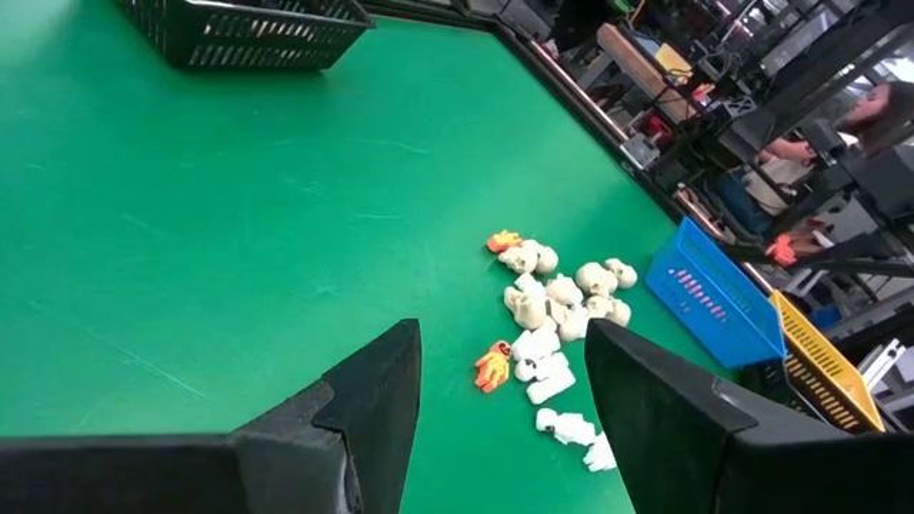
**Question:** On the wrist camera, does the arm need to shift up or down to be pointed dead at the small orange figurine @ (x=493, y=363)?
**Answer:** down

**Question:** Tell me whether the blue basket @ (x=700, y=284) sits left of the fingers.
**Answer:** no

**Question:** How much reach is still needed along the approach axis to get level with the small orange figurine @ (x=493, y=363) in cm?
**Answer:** 13 cm

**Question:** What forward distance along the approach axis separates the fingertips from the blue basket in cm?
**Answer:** 32 cm

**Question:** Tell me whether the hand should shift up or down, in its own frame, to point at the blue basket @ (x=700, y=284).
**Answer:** down

